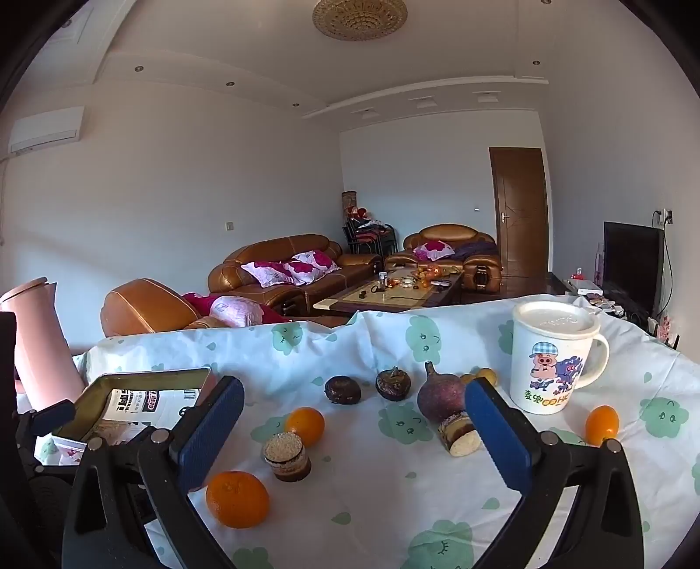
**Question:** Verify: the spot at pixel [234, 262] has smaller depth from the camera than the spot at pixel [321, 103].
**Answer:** Yes.

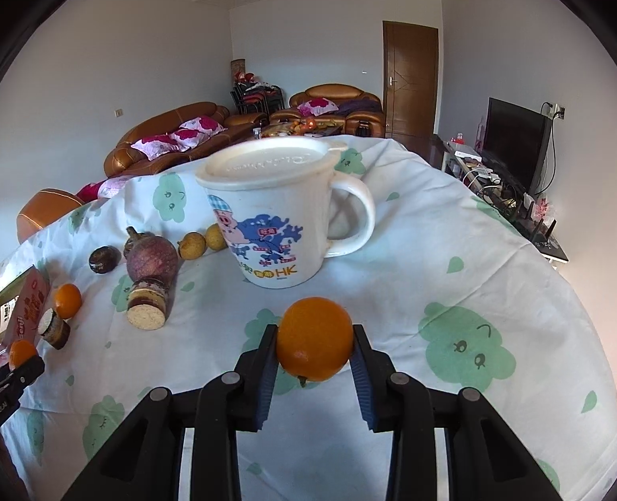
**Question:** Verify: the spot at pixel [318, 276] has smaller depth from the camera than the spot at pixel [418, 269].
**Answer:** No.

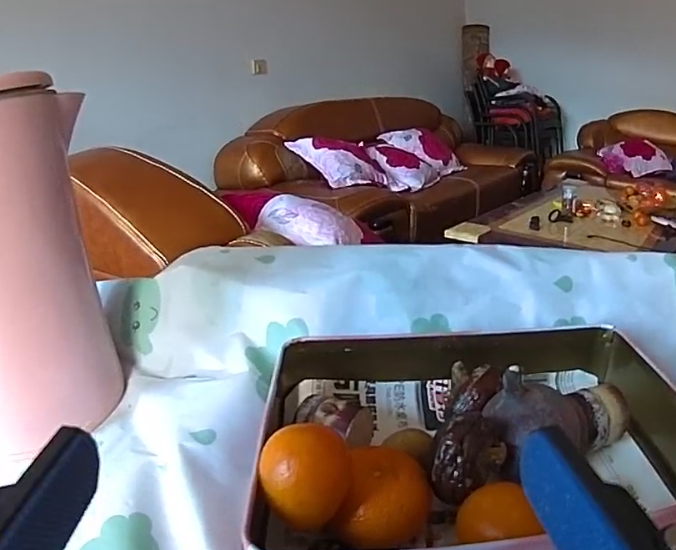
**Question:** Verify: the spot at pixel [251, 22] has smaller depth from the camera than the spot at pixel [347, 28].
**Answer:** Yes.

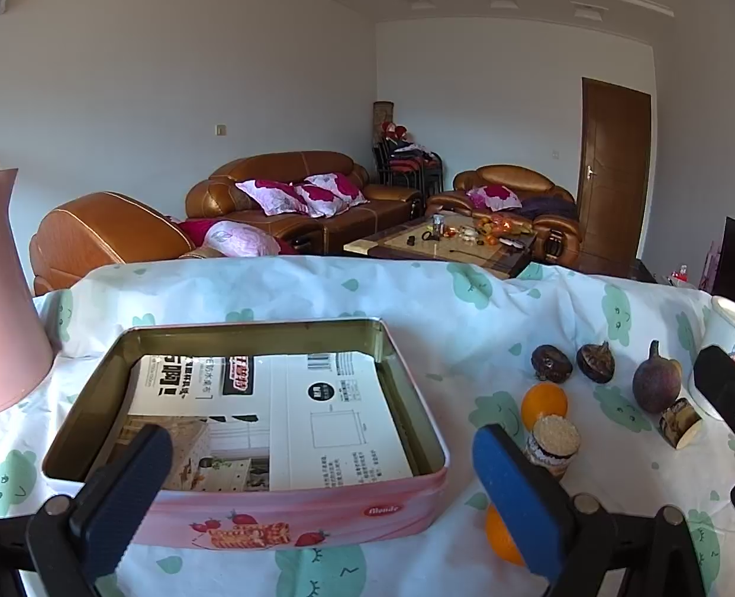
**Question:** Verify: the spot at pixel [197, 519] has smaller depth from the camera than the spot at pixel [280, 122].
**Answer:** Yes.

